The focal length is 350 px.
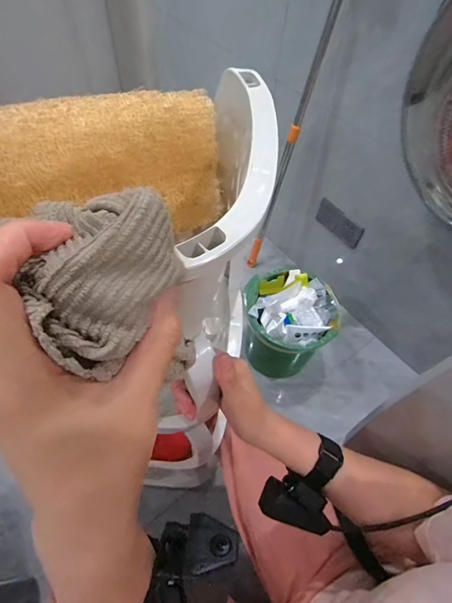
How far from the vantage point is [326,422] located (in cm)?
104.6

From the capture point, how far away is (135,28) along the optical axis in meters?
1.327

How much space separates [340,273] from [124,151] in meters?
1.082

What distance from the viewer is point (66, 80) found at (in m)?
1.414

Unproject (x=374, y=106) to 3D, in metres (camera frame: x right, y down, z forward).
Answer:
(0.360, -0.473, 0.857)

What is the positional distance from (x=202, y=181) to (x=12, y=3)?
1.490 m

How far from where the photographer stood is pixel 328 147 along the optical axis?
39.92 inches

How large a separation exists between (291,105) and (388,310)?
0.709m

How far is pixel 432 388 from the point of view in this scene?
0.340 m

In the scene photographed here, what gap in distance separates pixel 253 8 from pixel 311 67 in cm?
23.5

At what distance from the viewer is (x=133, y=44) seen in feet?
4.526

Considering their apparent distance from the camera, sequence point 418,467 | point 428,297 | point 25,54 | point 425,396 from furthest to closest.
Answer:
point 25,54 → point 428,297 → point 418,467 → point 425,396

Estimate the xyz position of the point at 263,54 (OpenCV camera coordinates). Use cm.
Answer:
(10.7, -70.9, 101.4)

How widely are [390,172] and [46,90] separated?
4.328 feet

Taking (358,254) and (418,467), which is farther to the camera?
(358,254)

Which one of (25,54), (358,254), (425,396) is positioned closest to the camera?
(425,396)

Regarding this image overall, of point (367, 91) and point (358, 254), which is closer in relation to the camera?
point (367, 91)

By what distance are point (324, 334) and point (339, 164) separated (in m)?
0.491

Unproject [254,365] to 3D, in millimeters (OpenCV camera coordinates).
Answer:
(92, 211, 1156)

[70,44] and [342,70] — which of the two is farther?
[70,44]

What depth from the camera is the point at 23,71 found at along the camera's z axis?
130.7 cm

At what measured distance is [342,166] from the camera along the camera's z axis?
1.012 metres

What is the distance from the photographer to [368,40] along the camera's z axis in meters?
0.808
